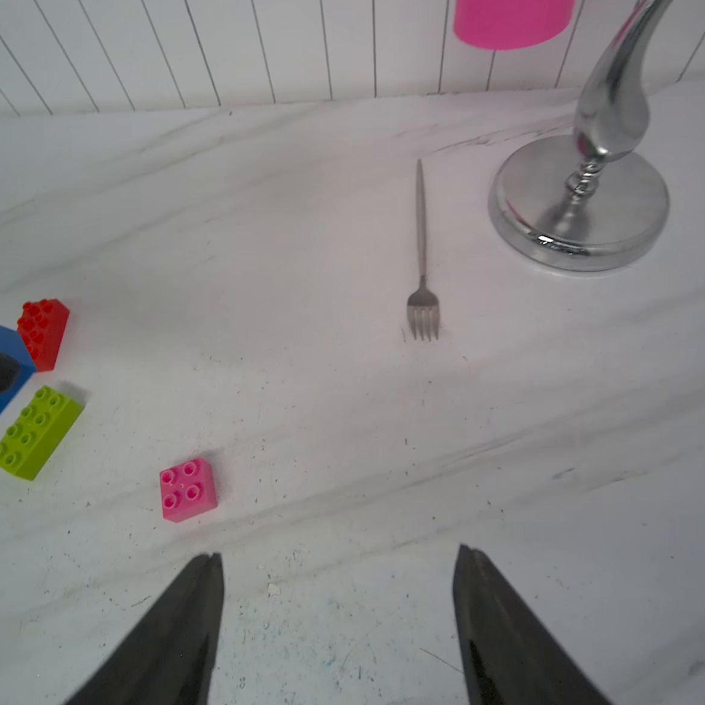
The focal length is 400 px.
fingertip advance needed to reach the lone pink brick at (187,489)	15 cm.
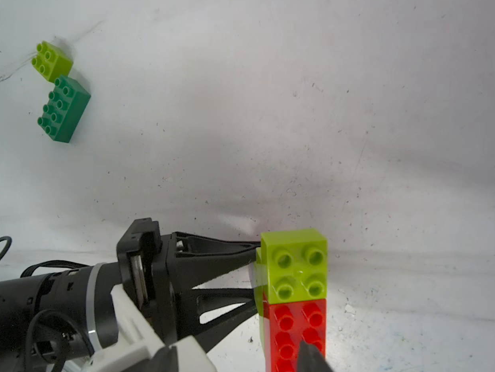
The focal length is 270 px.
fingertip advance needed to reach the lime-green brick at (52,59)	28 cm.
